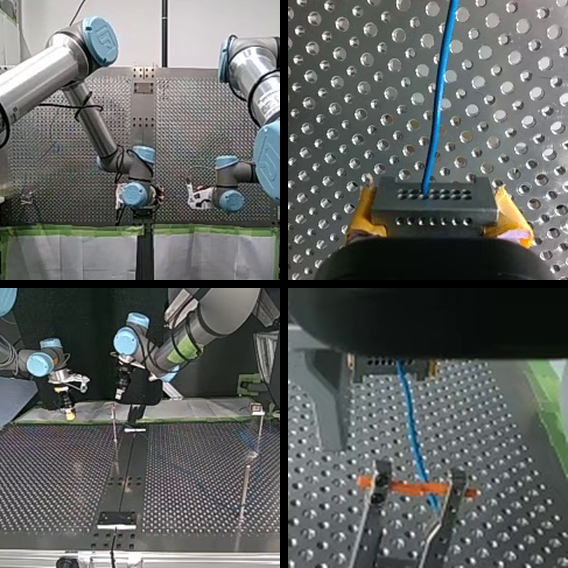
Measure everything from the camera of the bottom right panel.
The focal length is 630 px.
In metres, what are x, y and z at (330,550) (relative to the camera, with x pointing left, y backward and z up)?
(0.063, -0.405, -0.078)

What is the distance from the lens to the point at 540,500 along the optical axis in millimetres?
512

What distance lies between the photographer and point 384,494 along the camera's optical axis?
19.7cm

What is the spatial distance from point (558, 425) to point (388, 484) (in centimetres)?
46.5

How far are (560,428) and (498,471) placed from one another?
13.1cm

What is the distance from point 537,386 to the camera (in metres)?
0.71

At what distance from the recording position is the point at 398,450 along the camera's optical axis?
0.53m

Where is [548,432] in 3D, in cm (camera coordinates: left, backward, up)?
(-11.8, -62.1, -0.4)

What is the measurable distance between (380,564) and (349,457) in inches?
11.12

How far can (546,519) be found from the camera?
0.49 meters

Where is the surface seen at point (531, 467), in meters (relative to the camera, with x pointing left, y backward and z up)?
(-0.091, -0.555, -0.034)

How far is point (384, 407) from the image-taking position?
58.8 centimetres

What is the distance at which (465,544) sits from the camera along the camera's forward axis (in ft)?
1.45

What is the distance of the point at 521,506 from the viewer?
49.9 centimetres

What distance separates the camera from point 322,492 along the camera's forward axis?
454mm
